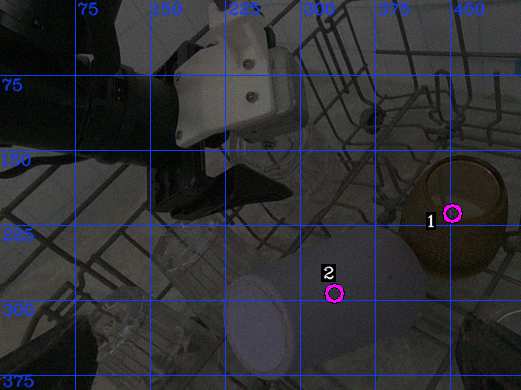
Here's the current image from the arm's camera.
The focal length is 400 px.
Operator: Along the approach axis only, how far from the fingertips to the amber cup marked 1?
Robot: Around 15.5cm
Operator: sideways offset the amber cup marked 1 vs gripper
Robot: 11.6cm right
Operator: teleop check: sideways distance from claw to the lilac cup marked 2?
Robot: 3.4cm right
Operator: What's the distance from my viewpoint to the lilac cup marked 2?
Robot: Around 22.5cm
